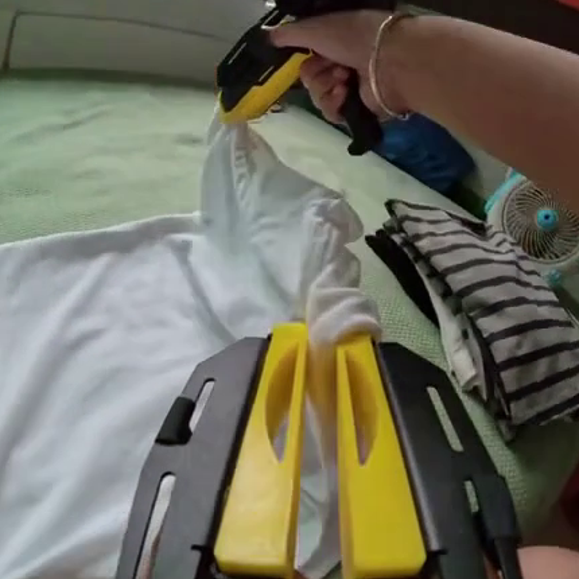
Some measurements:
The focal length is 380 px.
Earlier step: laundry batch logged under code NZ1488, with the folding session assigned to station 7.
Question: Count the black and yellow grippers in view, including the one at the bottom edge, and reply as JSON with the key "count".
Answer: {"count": 2}

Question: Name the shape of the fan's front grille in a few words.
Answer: Round, like a circle

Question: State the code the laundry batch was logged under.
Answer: The laundry batch was logged under code NZ1488.

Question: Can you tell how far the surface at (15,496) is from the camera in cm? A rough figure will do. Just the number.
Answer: 21

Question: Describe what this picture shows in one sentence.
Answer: Black and yellow hand-held grippers are holding a white garment over a light green bed, with a striped folded garment and a small fan on the right.

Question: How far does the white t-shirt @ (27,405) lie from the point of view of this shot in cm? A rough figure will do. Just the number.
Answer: 27

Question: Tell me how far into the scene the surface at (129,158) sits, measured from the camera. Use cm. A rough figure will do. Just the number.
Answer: 71

